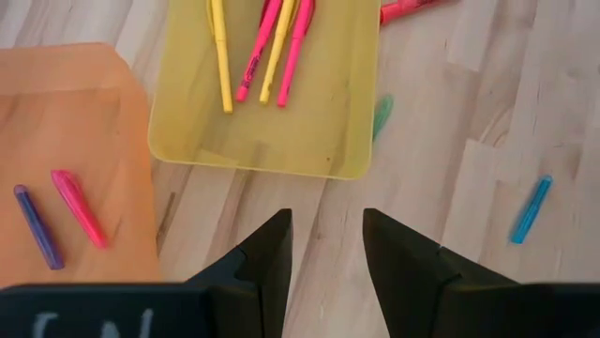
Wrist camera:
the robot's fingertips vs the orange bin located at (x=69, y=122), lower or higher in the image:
lower
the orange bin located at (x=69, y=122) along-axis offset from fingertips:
20cm
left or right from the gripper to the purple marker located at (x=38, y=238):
left
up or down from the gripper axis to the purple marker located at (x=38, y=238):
down
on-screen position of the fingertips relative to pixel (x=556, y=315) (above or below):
above
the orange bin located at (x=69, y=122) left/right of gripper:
left
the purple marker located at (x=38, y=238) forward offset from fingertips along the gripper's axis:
15cm
